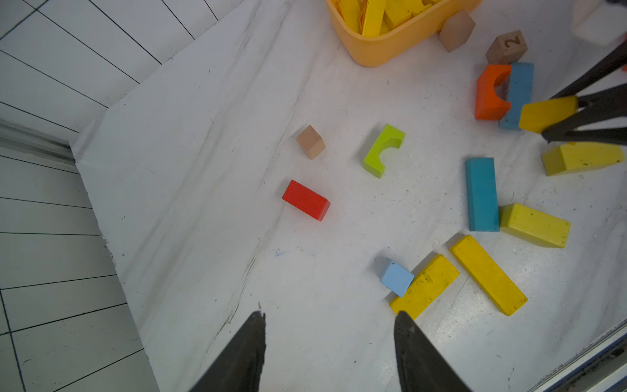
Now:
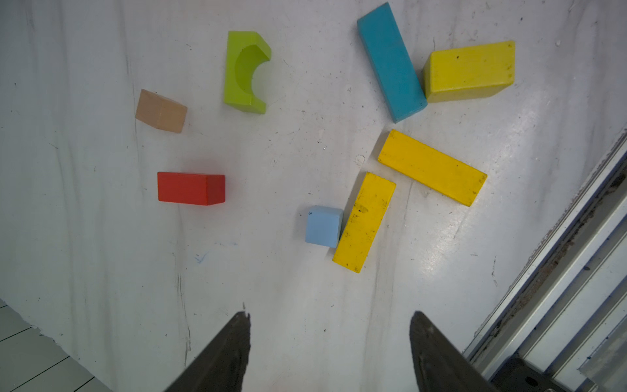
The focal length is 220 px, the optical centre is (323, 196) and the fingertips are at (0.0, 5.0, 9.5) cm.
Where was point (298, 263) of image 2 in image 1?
[357, 295]
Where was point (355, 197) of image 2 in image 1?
[425, 268]
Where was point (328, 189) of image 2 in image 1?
[404, 251]
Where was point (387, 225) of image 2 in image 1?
[439, 300]
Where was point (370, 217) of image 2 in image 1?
[432, 287]
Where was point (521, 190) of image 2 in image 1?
[547, 323]
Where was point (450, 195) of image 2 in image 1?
[496, 301]
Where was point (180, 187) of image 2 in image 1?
[302, 197]
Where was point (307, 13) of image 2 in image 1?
[435, 135]
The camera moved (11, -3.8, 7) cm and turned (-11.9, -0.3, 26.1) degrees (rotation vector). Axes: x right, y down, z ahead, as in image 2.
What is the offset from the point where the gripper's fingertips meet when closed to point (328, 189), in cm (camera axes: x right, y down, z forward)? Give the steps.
In image 1: (404, 251)
Lens distortion: small
Without the rotation = (404, 251) rotated by (11.9, 0.3, -26.1) degrees = (410, 165)
Shift in x = 410 - 328 = 82 px
Pixels from centre = 410 - 323 = 87 px
Depth = (focal length · move right - pixels from centre · move ahead) / shift = (220 · 11 - 87 · 7) / 82 = (2420 - 609) / 82 = 1811 / 82 = 22.1 cm
Right of the camera = (x - centre x) · depth / focal length = (328 - 323) · 22.1 / 220 = 0.5 cm
Down from the camera = (y - centre y) · depth / focal length = (189 - 196) · 22.1 / 220 = -0.7 cm
From the fingertips = (right, down, depth) - fingertips = (0.5, -0.7, 22.1) - (0.0, 5.0, 9.5) = (0.5, -5.7, 12.6) cm
Would closing now pinch that exact spot? no
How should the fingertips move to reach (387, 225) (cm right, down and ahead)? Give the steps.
In image 1: (439, 300)
Lens distortion: small
Without the rotation = (439, 300) rotated by (11.9, 0.3, -26.1) degrees = (457, 193)
Shift in x = 457 - 387 = 70 px
Pixels from centre = 457 - 323 = 134 px
Depth = (focal length · move right - pixels from centre · move ahead) / shift = (220 · 11 - 134 · 7) / 70 = (2420 - 938) / 70 = 1482 / 70 = 21.2 cm
Right of the camera ≈ 6.2 cm
Down from the camera ≈ 2.6 cm
From the fingertips = (right, down, depth) - fingertips = (6.2, 2.6, 21.2) - (0.0, 5.0, 9.5) = (6.2, -2.4, 11.7) cm
Would closing now pinch that exact spot? no
